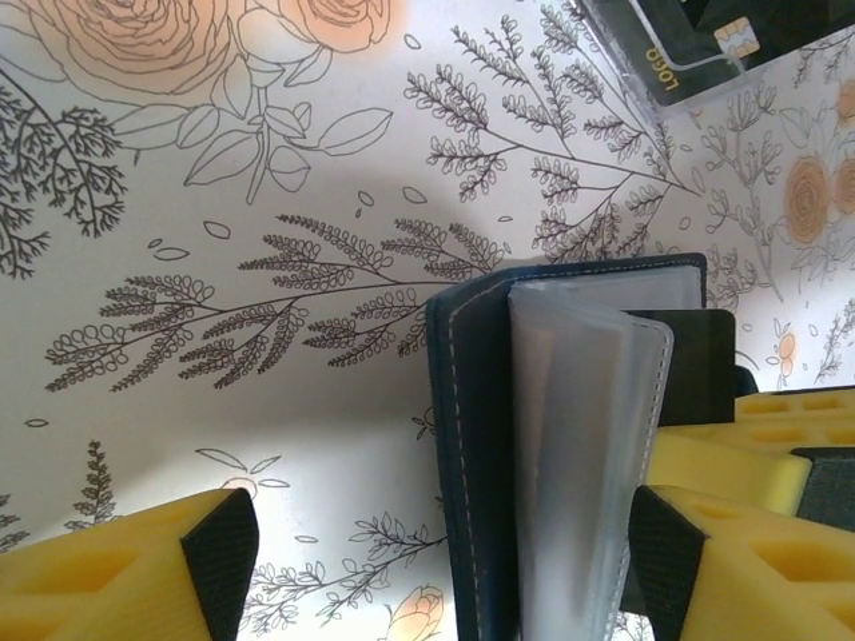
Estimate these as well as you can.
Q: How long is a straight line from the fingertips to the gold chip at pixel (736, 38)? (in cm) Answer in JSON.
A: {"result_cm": 14.9}
